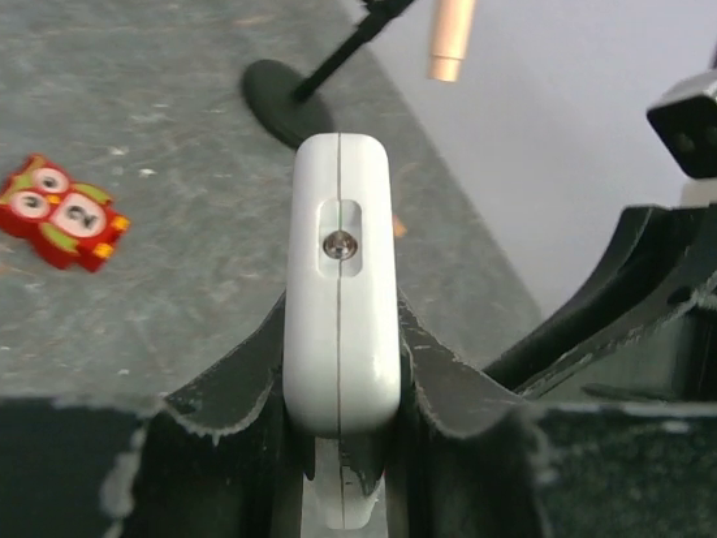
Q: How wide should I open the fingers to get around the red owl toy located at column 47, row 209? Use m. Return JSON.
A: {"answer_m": 0.048}
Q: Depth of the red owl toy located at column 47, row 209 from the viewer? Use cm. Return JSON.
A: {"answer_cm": 32.0}
